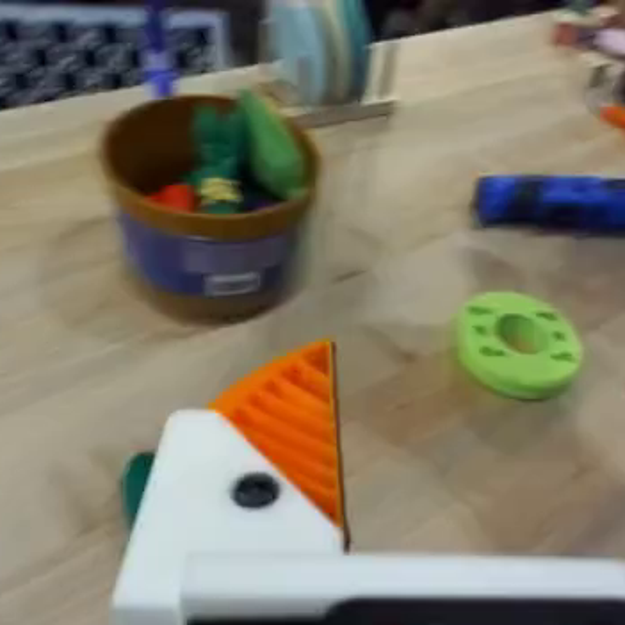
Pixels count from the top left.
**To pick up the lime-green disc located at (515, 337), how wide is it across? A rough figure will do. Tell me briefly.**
The lime-green disc located at (515, 337): about 90 millimeters.

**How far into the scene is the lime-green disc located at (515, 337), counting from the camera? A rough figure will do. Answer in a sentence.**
The lime-green disc located at (515, 337) sits about 470 millimeters away.

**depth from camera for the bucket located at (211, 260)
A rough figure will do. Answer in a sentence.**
It's roughly 389 millimeters from the lens.

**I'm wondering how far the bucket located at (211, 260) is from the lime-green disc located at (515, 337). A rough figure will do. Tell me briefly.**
Around 225 millimeters, point to point.

